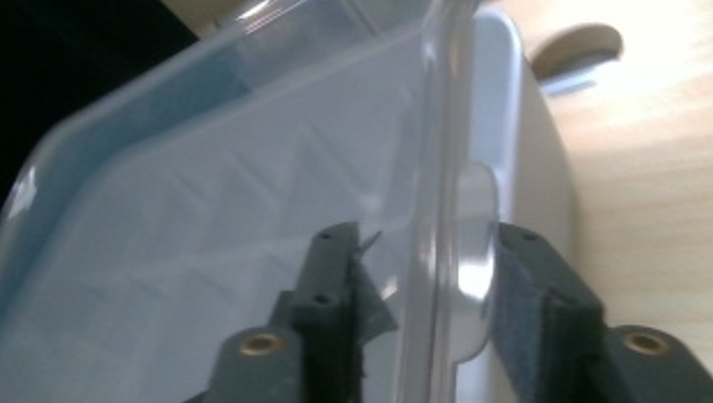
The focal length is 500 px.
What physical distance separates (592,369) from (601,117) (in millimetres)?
190

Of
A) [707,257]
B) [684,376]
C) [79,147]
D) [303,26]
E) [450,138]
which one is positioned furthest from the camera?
[79,147]

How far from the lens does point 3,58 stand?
121.0 cm

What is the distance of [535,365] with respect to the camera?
7.5 centimetres

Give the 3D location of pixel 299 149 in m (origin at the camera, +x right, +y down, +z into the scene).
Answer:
(-0.024, -0.022, 0.217)

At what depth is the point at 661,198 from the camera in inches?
7.52

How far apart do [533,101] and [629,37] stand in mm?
117

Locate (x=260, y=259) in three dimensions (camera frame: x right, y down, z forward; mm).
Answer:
(-38, 24, 201)

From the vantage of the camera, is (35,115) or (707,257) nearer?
(707,257)

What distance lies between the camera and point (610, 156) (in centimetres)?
21.6

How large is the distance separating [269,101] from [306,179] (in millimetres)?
60

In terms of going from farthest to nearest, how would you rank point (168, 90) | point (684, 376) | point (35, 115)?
point (35, 115) → point (168, 90) → point (684, 376)

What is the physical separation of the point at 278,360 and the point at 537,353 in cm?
3.9

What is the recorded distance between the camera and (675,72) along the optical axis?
21.8cm

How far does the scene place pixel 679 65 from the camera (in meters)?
0.219

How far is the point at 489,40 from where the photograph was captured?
0.177 meters

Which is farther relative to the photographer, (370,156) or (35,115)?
(35,115)

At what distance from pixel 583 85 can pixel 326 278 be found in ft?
0.706

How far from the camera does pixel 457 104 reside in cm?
15.7

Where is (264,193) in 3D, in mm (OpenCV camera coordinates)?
(-39, -3, 218)

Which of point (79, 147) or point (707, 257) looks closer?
point (707, 257)

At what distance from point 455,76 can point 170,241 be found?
0.503 feet

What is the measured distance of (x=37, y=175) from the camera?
0.323 metres
